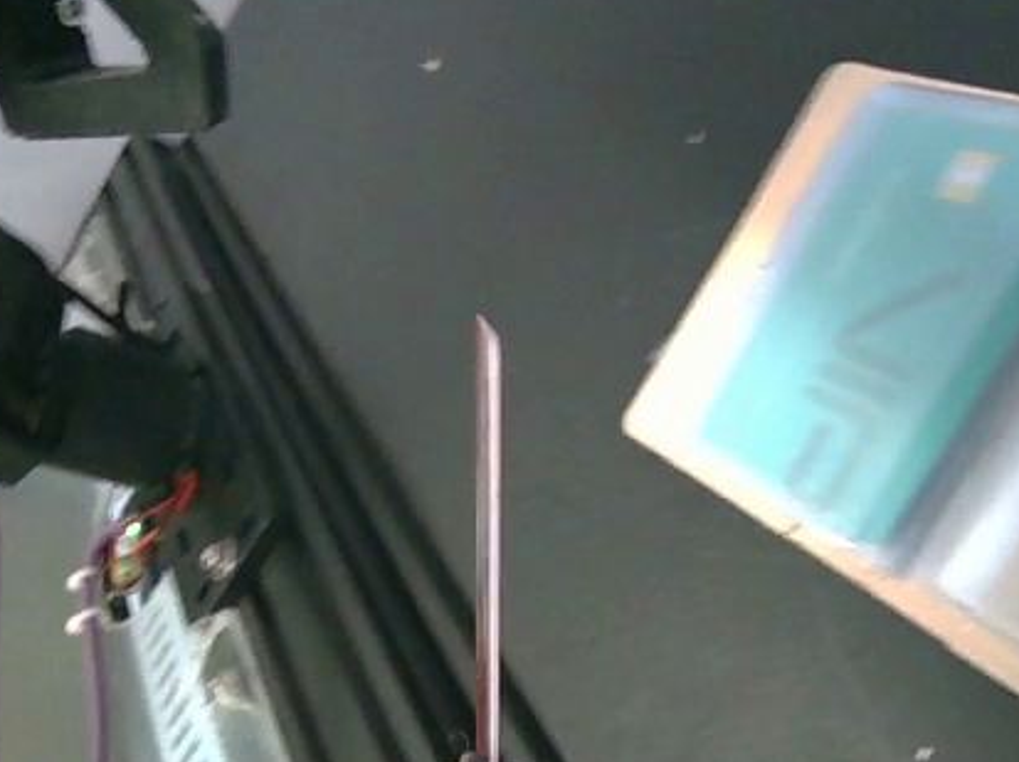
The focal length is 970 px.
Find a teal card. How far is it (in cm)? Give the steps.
Pixel: (946, 218)
Edge pixels: (773, 486), (1017, 103)
Span in the image = √((1017 − 773)² + (486 − 103)²) = 454 px
Real span ≈ 9.3 cm
Depth = focal length × real span / span in the image = 970 × 9.3 / 454 = 19.9 cm
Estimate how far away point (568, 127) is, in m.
0.313
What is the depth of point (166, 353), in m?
0.473
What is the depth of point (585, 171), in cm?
30.0
